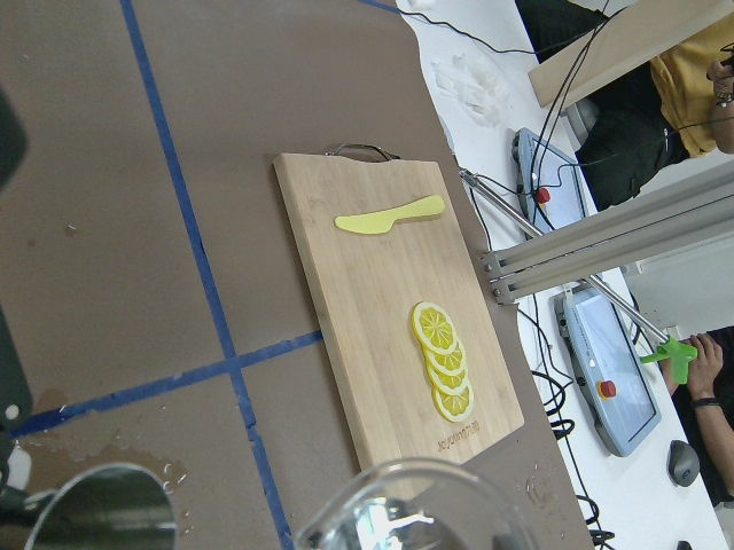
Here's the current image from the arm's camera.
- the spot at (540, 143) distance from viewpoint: 42.5in
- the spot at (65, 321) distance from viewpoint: 13.5in
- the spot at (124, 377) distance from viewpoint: 14.0in
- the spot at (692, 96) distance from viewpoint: 54.5in
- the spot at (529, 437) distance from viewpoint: 25.0in
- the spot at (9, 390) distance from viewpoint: 7.1in
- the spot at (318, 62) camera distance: 23.2in
